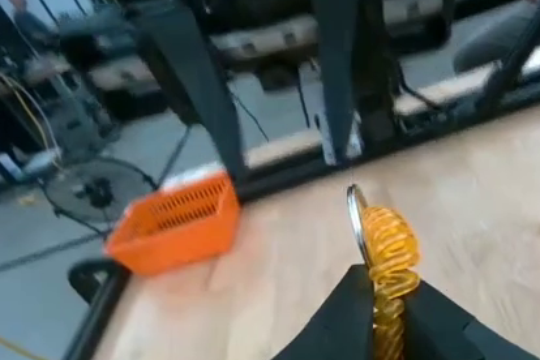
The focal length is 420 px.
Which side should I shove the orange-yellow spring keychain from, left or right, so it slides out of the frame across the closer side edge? left
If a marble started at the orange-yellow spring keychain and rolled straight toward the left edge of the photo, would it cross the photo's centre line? yes
